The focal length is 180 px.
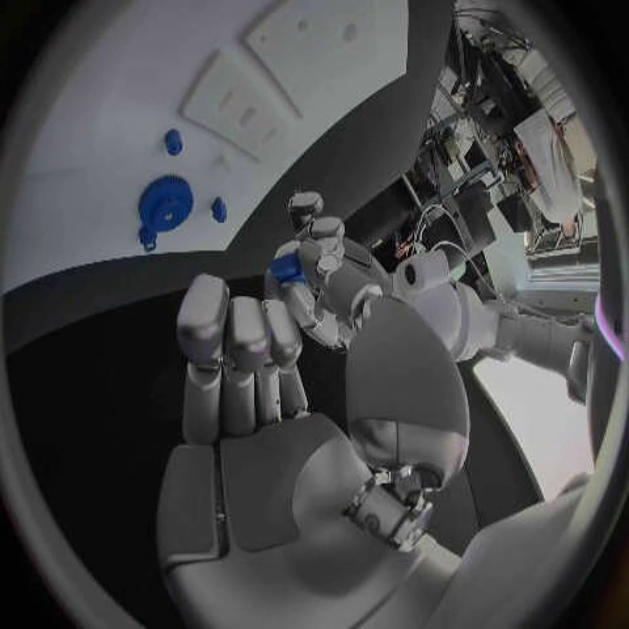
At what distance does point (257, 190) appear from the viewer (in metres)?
0.24

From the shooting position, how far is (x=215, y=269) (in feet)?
1.15

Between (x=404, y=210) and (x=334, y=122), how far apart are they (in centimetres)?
124.1

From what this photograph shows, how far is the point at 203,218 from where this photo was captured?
207mm

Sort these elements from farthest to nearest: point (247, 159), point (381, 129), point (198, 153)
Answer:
point (381, 129), point (247, 159), point (198, 153)

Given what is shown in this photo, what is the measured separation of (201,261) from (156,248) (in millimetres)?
109

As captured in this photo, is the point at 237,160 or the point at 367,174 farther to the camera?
the point at 367,174

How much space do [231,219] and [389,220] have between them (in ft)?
4.29

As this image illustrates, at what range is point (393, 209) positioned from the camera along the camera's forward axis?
1.16 meters

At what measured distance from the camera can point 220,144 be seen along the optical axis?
0.434ft

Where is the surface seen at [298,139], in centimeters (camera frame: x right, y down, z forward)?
(-1.5, -18.3, 19.0)

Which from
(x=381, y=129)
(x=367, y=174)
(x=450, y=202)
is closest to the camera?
(x=381, y=129)

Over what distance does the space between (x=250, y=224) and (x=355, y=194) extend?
0.33m

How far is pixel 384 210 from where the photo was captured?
1197 mm

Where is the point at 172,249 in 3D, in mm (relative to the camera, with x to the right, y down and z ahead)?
(-197, -73, 204)

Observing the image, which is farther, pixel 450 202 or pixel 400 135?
pixel 450 202

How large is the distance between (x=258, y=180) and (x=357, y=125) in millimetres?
172

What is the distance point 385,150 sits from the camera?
320mm

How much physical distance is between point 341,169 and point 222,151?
256 millimetres

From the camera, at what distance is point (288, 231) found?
430mm

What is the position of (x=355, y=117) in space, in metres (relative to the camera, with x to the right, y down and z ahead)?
(0.070, -0.236, 0.198)

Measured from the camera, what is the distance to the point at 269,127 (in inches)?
5.86
